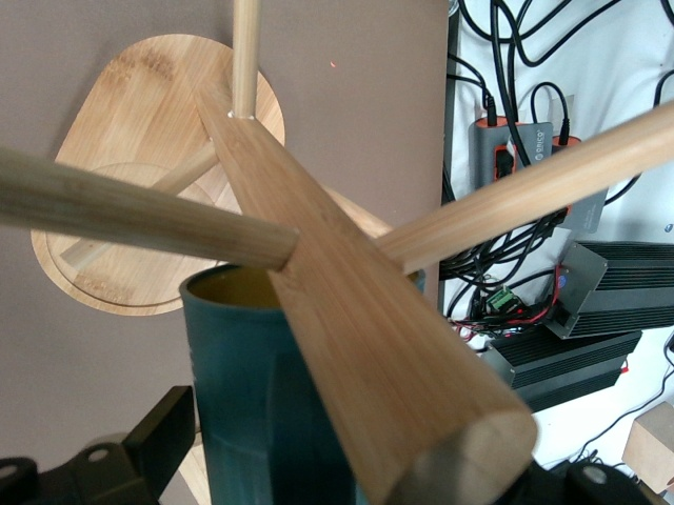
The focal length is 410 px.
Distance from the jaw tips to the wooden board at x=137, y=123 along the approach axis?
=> I'd say 0.113 m.
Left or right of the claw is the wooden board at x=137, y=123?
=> Left, no doubt.
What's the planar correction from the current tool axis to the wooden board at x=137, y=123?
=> Shift 0.123 m left and 0.140 m up.
